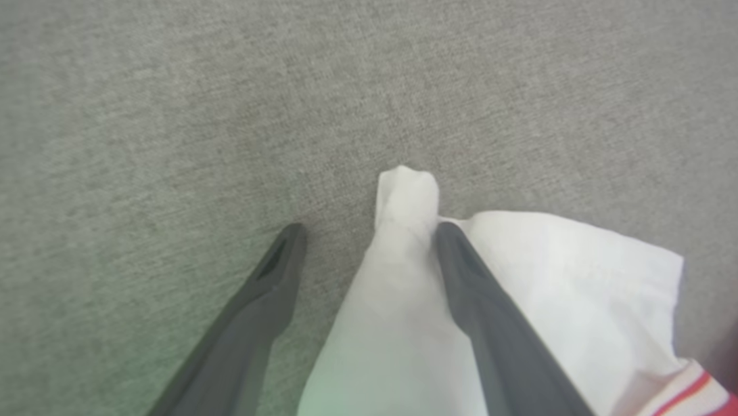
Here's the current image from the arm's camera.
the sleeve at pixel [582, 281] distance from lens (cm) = 12
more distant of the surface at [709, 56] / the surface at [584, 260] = surface at [709, 56]
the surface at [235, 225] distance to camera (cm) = 10
